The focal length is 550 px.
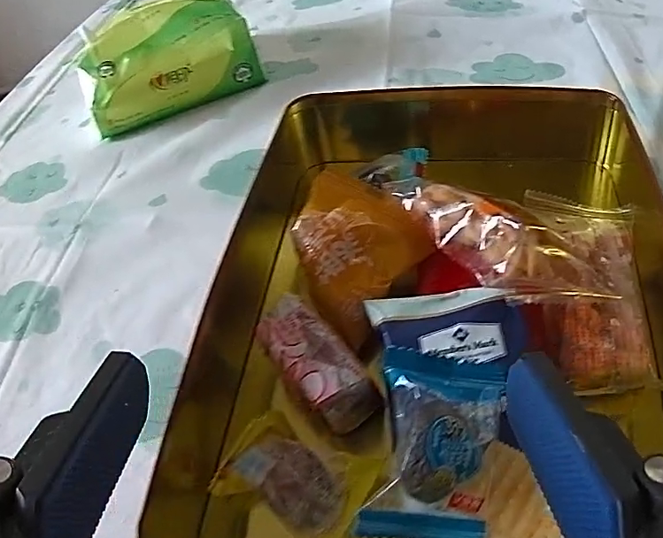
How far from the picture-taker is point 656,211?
0.195 metres

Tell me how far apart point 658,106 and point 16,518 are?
1.262 ft

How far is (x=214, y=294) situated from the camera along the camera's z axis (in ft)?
0.666

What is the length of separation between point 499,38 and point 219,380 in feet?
1.105

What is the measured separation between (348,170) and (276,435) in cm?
16.3

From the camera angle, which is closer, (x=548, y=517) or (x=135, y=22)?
(x=548, y=517)

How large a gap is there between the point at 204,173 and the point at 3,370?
6.77 inches

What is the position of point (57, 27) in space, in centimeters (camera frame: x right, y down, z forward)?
(-85.5, -72.8, 141.4)

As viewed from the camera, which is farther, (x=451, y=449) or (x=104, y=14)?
(x=104, y=14)

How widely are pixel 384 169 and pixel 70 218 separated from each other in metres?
0.209

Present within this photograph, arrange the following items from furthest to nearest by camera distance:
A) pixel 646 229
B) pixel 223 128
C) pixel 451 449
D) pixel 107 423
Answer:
pixel 223 128, pixel 646 229, pixel 451 449, pixel 107 423

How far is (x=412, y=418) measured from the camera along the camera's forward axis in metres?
0.162

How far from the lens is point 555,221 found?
9.08 inches

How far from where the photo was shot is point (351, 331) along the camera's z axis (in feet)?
0.714

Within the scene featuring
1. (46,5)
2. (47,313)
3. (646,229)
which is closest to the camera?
(646,229)

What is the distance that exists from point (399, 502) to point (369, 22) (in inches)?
15.61

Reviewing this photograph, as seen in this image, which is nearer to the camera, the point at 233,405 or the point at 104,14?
the point at 233,405

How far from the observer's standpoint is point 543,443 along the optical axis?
97 millimetres

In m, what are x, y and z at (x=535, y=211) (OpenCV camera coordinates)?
(0.093, -0.025, 0.236)

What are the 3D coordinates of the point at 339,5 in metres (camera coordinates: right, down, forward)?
(0.008, -0.244, 0.467)

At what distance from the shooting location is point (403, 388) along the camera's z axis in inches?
6.55

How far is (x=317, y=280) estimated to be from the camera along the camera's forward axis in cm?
22.5

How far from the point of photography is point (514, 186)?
277 millimetres
